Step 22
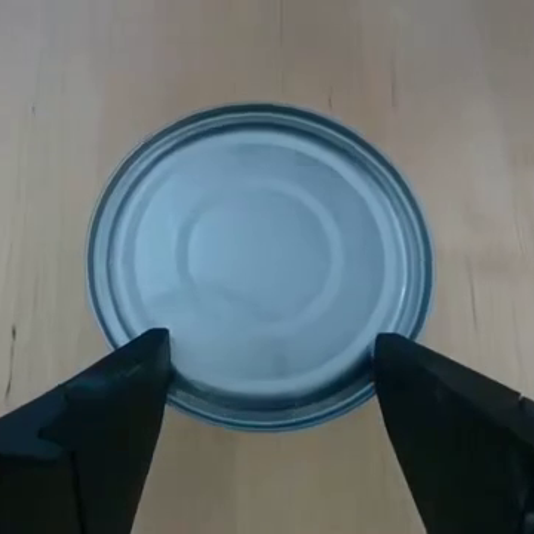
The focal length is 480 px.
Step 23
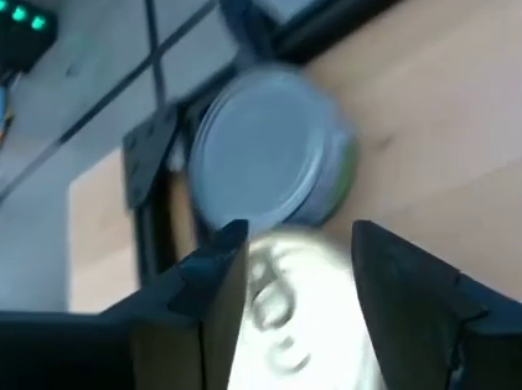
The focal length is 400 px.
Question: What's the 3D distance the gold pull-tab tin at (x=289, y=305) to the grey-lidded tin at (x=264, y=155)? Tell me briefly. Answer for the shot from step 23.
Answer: About 0.068 m apart.

